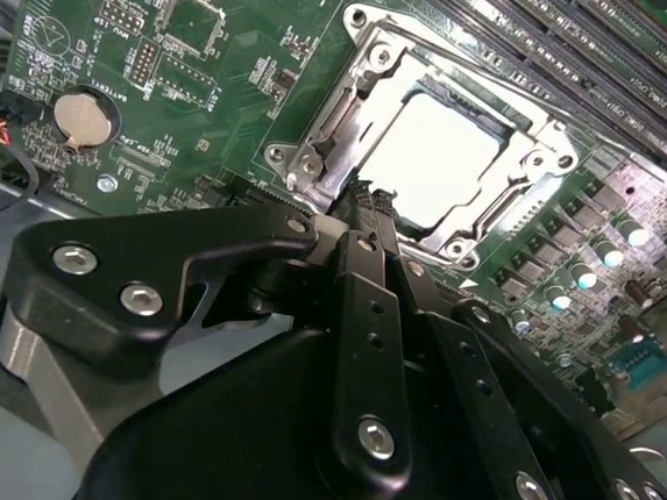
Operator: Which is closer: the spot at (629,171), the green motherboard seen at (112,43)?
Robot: the green motherboard seen at (112,43)
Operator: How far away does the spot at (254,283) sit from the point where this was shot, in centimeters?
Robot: ~10.5 centimeters
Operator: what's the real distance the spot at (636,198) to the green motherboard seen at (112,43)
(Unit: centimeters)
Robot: ~20.3 centimeters
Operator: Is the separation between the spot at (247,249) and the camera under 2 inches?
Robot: no
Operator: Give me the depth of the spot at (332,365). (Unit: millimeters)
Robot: ~75 millimeters
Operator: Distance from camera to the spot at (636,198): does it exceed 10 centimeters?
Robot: yes
